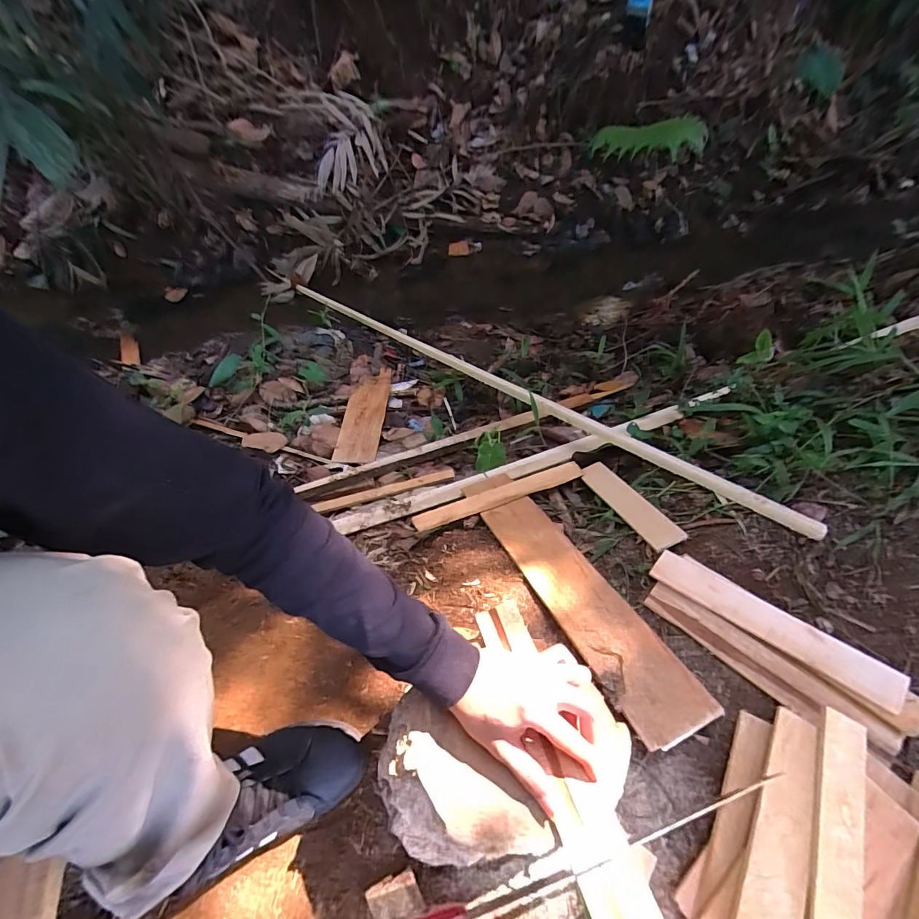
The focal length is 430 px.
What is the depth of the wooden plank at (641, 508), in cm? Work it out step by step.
Opposite edges: (585, 467), (675, 545)
Actual span ≈ 21.8 cm
Span in pixels = sqrt((675 - 585)^2 + (545 - 467)^2) = 119 px
Depth = focal length * actual span / span in pixels = 430 * 21.8 / 119 = 78.8 cm
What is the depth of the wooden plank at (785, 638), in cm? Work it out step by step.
Opposite edges: (653, 564), (905, 701)
Actual span ≈ 37.6 cm
Span in pixels = sqrt((905 - 653)^2 + (701 - 564)^2) = 287 px
Depth = focal length * actual span / span in pixels = 430 * 37.6 / 287 = 56.3 cm
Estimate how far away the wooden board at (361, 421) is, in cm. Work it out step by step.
Opposite edges: (382, 368), (358, 463)
Actual span ≈ 25.9 cm
Span in pixels = sqrt((382 - 358)^2 + (463 - 368)^2) = 98 px
Depth = focal length * actual span / span in pixels = 430 * 25.9 / 98 = 113.6 cm
